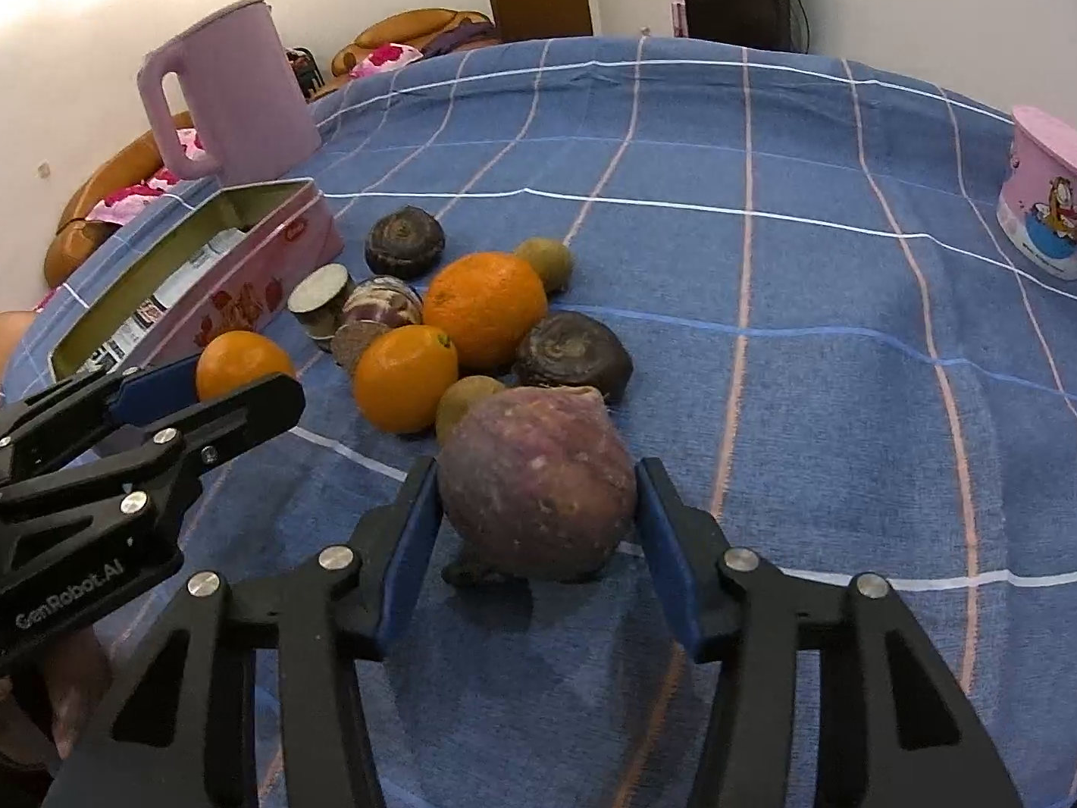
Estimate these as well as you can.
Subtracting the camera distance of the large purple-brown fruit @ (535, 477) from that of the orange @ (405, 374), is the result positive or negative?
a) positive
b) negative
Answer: a)
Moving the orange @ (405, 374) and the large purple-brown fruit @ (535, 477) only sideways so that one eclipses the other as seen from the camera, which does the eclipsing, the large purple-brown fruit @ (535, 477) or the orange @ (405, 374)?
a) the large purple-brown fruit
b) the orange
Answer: a)
